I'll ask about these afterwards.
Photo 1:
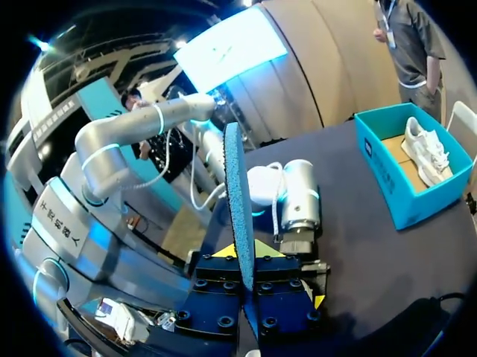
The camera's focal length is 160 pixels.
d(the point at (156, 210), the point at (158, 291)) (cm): 184.9
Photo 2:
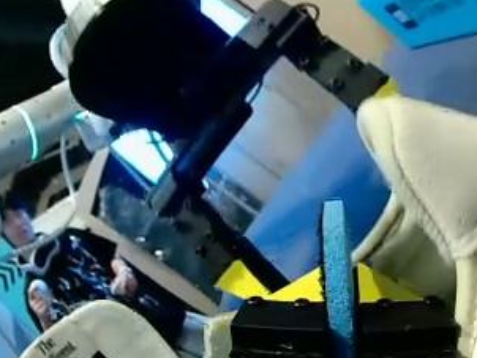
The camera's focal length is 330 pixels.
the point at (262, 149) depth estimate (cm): 208.7
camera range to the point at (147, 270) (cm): 265.3
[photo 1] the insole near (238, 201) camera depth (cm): 6.9
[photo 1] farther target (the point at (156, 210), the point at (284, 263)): point at (156, 210)
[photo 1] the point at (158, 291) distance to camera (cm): 53.5
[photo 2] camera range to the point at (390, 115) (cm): 7.2
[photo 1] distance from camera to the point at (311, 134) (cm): 71.7
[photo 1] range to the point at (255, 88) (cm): 165.1
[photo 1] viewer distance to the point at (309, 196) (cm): 35.6
